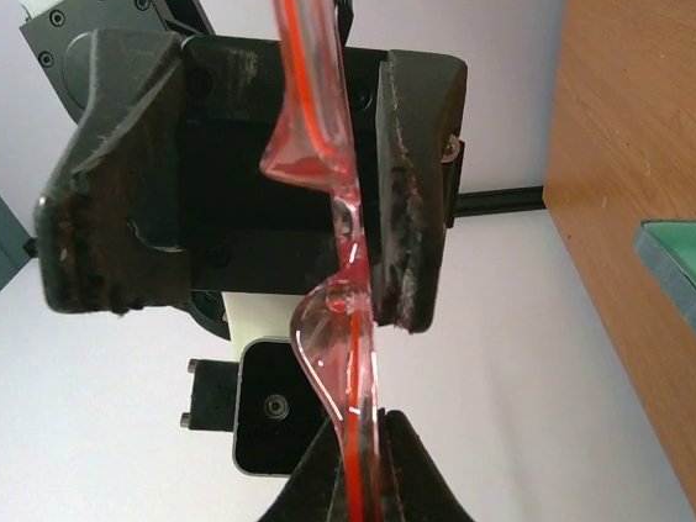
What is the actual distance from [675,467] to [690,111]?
298 millimetres

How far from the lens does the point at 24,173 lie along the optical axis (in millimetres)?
852

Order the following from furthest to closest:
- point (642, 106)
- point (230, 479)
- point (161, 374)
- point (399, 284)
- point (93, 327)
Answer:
point (93, 327), point (161, 374), point (230, 479), point (642, 106), point (399, 284)

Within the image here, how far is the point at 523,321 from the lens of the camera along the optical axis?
0.619 metres

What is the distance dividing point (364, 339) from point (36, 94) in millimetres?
864

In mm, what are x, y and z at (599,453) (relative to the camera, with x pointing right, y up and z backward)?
(251, -193, -470)

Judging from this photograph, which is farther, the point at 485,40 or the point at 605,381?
the point at 485,40

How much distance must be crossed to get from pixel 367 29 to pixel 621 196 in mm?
399

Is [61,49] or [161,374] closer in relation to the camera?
[61,49]

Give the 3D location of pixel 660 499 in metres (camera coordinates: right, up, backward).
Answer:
(0.286, -0.218, -0.426)

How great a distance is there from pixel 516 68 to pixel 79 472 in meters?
0.753

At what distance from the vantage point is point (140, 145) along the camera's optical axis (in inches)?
3.26

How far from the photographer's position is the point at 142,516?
491 mm

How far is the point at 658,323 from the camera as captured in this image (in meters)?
0.417

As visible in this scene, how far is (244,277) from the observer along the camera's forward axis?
0.456 feet

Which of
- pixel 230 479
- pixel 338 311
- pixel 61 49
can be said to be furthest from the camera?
pixel 230 479

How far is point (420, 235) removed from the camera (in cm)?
6.4

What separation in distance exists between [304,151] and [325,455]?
53 mm

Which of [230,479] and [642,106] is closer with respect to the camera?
[642,106]

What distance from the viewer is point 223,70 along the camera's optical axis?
4.80 inches

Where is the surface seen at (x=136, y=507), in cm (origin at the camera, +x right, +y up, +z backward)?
(-22.0, -25.7, -49.9)

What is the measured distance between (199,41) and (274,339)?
87mm

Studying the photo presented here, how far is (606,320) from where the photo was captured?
0.537 metres
